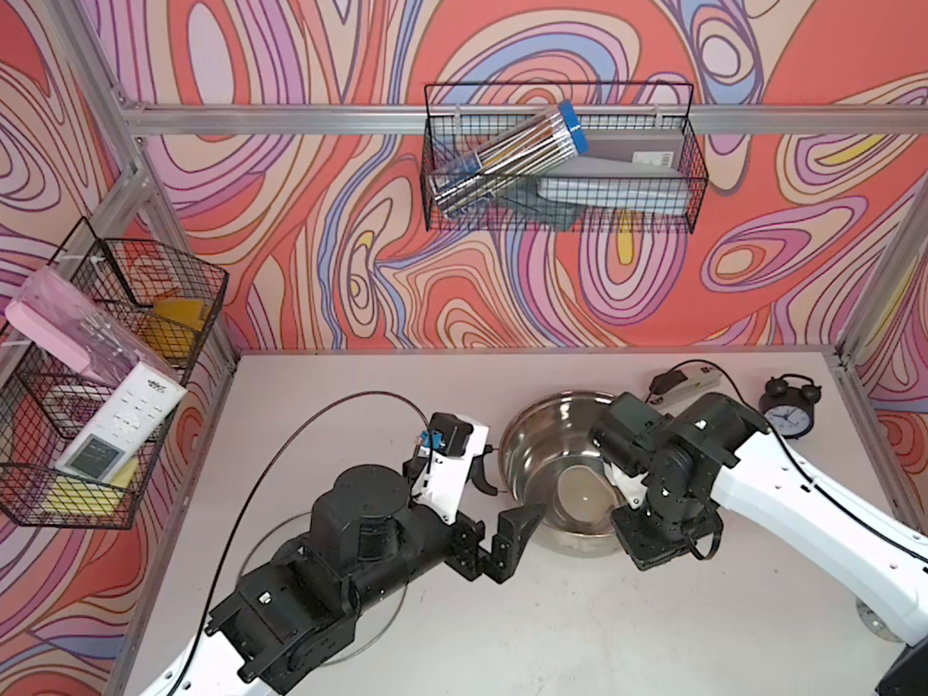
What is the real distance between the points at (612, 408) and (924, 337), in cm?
71.7
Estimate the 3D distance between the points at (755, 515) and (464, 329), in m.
0.798
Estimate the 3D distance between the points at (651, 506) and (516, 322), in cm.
64.7
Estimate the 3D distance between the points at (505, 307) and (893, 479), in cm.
72.9
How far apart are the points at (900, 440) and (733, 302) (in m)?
0.370
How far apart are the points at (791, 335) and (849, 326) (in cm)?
10.1
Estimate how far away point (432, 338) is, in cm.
124.4
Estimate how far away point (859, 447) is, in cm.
109.3
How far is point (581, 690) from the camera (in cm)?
84.7
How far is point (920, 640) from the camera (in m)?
0.455
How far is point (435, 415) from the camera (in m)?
0.557
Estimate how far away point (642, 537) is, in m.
0.682
